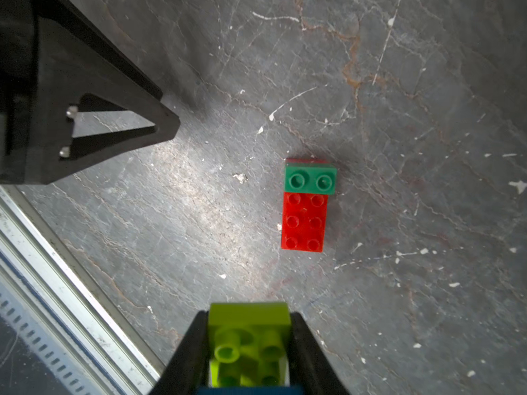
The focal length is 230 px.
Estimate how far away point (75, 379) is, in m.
0.282
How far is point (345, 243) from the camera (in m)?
0.189
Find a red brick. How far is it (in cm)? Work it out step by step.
Pixel: (303, 222)
Endpoints: (282, 220), (325, 223)
Apparent span = √((325 − 282)² + (223 − 220)²) = 43 px
True span ≈ 3.0 cm
Distance from the camera = focal length × true span / apparent span = 230 × 3.0 / 43 = 16.0 cm
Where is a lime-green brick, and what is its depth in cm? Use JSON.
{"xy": [249, 340], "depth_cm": 8.6}
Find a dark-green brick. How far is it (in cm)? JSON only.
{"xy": [311, 179], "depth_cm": 14.3}
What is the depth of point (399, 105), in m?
0.160
